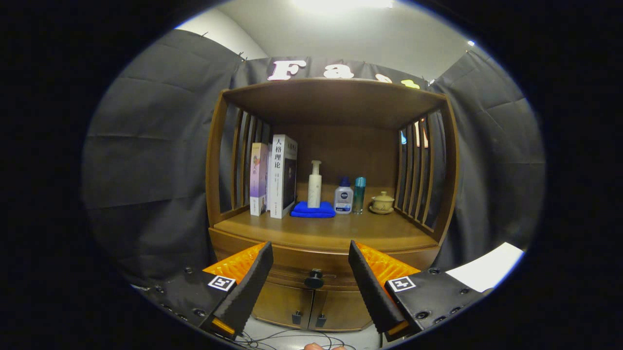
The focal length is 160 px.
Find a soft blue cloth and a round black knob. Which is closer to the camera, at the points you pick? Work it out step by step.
Soft blue cloth: at (302, 212), depth ≈ 46.8 cm
Round black knob: at (314, 282), depth ≈ 24.1 cm
Depths: 24.1 < 46.8
Closer to the camera: round black knob
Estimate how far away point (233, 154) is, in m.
0.402
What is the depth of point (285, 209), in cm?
47.3
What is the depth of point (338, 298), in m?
0.270
